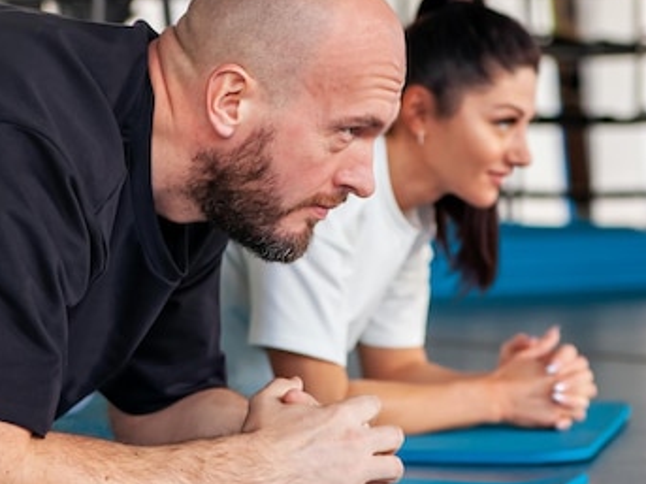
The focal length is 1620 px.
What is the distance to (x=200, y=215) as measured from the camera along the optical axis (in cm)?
182

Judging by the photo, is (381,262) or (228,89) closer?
(228,89)

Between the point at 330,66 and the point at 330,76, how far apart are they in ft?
0.03

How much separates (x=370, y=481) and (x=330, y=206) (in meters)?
0.33

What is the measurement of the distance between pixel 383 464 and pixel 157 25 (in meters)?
7.52

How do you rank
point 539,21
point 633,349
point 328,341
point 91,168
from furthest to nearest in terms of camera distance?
point 539,21 > point 633,349 > point 328,341 > point 91,168

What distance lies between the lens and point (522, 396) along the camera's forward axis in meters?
2.79

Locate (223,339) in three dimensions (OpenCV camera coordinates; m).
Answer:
(-0.17, 0.17, 2.77)

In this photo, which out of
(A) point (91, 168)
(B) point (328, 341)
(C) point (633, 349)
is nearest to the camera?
(A) point (91, 168)

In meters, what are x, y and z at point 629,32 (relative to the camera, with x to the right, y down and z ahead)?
(1.87, -1.28, 9.85)

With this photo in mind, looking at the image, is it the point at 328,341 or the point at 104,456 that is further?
the point at 328,341

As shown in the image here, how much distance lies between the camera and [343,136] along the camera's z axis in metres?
1.77

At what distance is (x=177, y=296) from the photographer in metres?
2.05

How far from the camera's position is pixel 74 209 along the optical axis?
1.62m

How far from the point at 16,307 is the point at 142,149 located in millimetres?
264

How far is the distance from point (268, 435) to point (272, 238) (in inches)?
8.6

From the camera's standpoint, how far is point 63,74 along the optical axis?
166 centimetres

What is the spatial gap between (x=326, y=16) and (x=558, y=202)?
8.32 metres

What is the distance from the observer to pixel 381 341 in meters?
2.95

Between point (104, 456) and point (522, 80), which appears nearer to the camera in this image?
point (104, 456)

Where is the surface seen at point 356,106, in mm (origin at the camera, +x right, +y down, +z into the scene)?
(37, -147, 1752)

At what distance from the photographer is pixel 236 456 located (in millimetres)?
1760

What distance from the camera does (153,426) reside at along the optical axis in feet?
7.07
